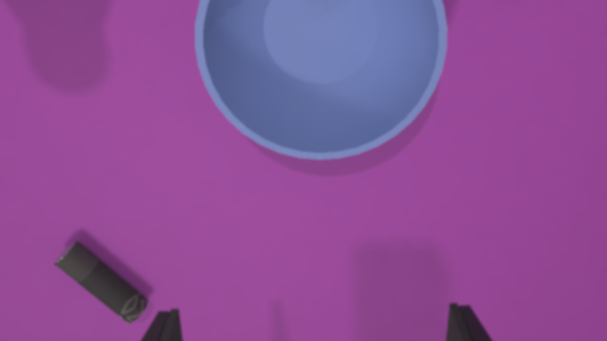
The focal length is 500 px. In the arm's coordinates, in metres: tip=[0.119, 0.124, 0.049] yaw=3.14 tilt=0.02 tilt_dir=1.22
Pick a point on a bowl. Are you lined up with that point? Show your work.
Bowl: at (321, 35)
Going straight down, the gripper lands at: (314, 130)
Error right in the picture ≈ 0.003 m
Error up in the picture ≈ 0.046 m
Picture right, in the arm's axes = (cos(yaw), sin(yaw)) = (cos(3.14), sin(3.14)) = (-1.000, 0.002)
Picture up, in the arm's axes = (-sin(yaw), cos(yaw)) = (-0.002, -1.000)
Move = error right × picture right + error up × picture up = 0.003 × (-1.000, 0.002) + 0.046 × (-0.002, -1.000) = (-0.003, -0.046) m
Goal = tip + move = (0.119, 0.124) + (-0.003, -0.046) = (0.116, 0.078) m
Length of the move = √((-0.003)² + (-0.046)²) = 0.046 m
Lined up (within 0.02 m)? 0.046 ≥ 0.02, so no
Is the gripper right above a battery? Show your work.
Battery: at (102, 282)
Going straight down, the gripper lands at: (314, 130)
Error right in the picture ≈ -0.109 m
Error up in the picture ≈ -0.076 m
Picture right, in the arm's axes = (cos(yaw), sin(yaw)) = (cos(3.14), sin(3.14)) = (-1.000, 0.002)
Picture up, in the arm's axes = (-sin(yaw), cos(yaw)) = (-0.002, -1.000)
Move = error right × picture right + error up × picture up = -0.109 × (-1.000, 0.002) + (-0.076) × (-0.002, -1.000) = (0.109, 0.076) m
Goal = tip + move = (0.119, 0.124) + (0.109, 0.076) = (0.228, 0.200) m
Length of the move = √(0.109² + 0.076²) = 0.133 m
Lined up (within 0.02 m)? 0.133 ≥ 0.02, so no
